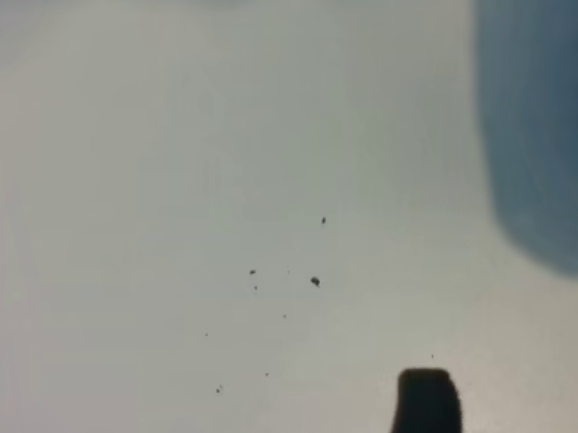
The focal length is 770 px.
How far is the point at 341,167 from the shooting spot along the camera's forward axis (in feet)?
0.792

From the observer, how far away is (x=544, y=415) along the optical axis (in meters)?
0.254

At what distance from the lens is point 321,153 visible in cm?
24.1

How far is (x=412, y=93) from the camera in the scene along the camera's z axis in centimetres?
23.7

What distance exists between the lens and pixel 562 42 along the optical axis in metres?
0.234

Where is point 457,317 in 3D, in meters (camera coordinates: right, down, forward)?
(0.054, 0.032, 0.249)

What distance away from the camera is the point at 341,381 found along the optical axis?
25.4cm

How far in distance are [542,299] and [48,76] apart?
170 mm

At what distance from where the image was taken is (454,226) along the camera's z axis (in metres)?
0.244

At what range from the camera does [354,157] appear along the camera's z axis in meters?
0.241

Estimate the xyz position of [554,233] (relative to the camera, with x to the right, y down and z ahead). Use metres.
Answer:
(0.085, 0.006, 0.244)

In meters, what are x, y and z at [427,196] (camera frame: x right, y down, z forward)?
(0.044, -0.006, 0.242)

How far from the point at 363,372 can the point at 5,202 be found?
0.411 feet

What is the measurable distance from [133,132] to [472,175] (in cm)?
10.7

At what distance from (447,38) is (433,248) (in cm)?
6.7

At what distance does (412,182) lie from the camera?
0.242m

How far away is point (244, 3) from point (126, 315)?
0.105 m

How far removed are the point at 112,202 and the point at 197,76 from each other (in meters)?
0.048
